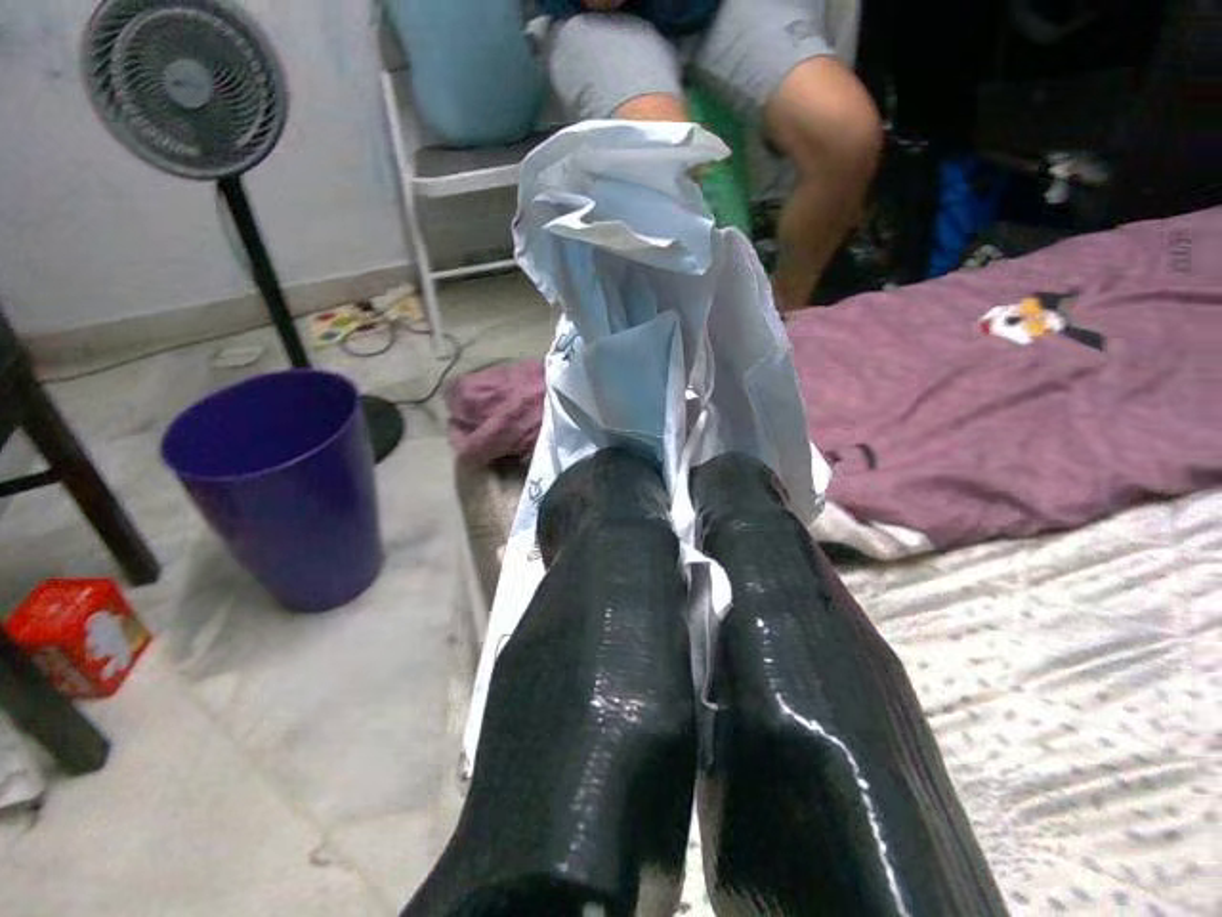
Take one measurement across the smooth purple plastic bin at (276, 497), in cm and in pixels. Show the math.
Physical size ≈ 22.4 cm
Opposite edges: (221, 537), (365, 436)
Apparent size = sqrt((365 - 221)^2 + (537 - 436)^2) = 176 px
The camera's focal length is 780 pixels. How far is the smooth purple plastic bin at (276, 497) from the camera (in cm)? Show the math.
Depth = focal length * physical size / apparent size = 780 * 22.4 / 176 = 99.3 cm
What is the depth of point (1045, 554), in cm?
57.9
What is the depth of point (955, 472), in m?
0.62
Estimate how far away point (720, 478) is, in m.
0.09
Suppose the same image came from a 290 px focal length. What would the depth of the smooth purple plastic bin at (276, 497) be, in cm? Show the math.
Depth = focal length * physical size / apparent size = 290 * 22.4 / 176 = 36.9 cm
